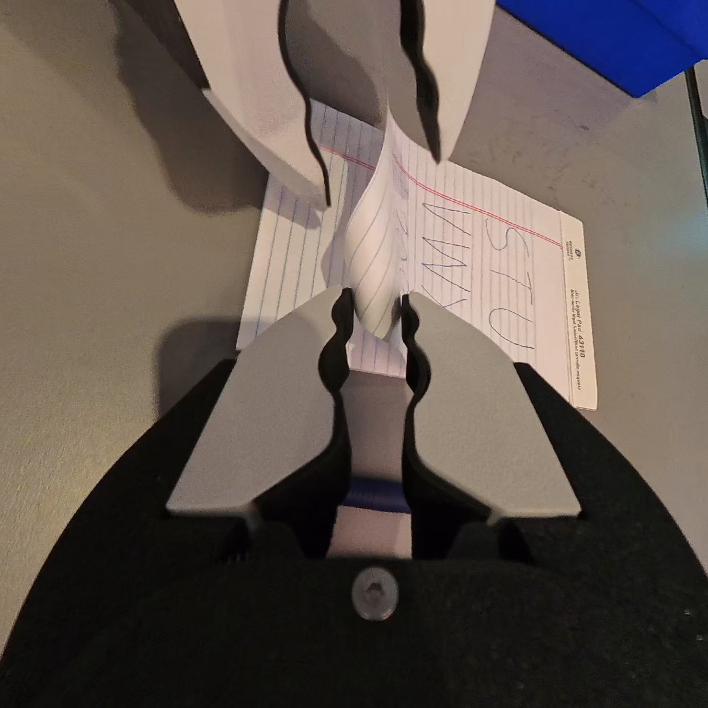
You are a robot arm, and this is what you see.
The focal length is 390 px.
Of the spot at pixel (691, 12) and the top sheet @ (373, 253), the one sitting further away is the spot at pixel (691, 12).
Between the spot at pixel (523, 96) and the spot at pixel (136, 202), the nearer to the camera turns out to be the spot at pixel (136, 202).
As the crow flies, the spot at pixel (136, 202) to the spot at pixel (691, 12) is 379mm.
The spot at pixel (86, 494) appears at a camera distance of 128mm.
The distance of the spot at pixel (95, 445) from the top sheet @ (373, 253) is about 107mm.
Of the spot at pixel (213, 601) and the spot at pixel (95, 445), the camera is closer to the spot at pixel (213, 601).
